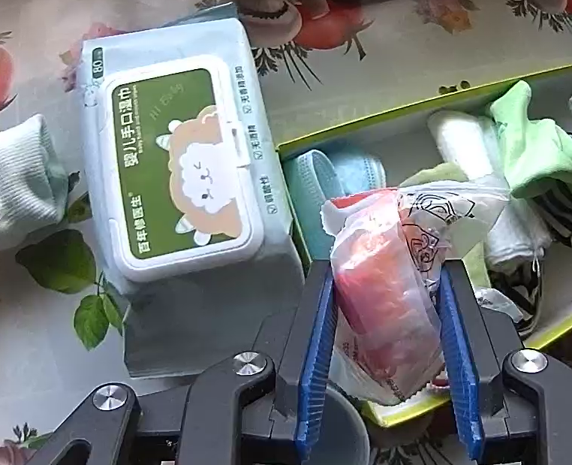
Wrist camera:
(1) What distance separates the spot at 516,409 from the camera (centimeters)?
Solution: 7.0
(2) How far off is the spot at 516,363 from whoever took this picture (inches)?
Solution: 3.0
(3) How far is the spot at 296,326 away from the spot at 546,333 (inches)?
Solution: 8.1
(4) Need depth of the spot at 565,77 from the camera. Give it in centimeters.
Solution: 26.7
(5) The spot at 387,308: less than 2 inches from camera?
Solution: No.
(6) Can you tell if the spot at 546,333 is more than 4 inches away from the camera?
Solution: Yes.
